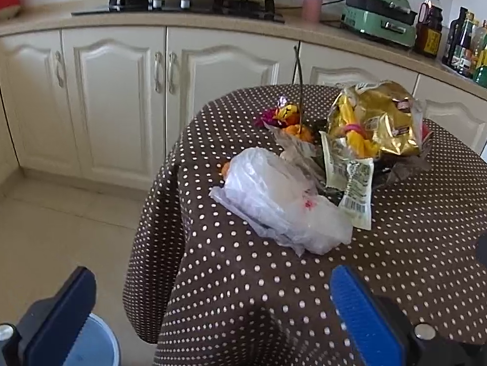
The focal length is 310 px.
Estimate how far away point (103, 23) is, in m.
0.866
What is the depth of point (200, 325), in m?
0.280
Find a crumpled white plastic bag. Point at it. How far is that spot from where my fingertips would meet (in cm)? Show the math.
Where the fingertips would meet: pixel (211, 263), depth ≈ 13.1 cm
Crumpled white plastic bag: pixel (279, 200), depth ≈ 21.9 cm
Forward = object depth - fingertip depth = 21.9 - 13.1 = 8.8 cm
Right of the fingertips ≈ 4.9 cm
Down from the fingertips ≈ -2.3 cm
Total distance = √(forward² + right² + down²) = √(8.8² + 4.9² + (-2.3)²) = 10.3 cm
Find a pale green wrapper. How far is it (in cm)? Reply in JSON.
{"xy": [355, 185], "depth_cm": 28.3}
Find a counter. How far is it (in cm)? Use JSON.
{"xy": [37, 26], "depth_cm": 89.9}
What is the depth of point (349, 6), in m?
0.936
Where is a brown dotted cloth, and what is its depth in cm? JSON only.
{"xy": [308, 298], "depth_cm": 20.0}
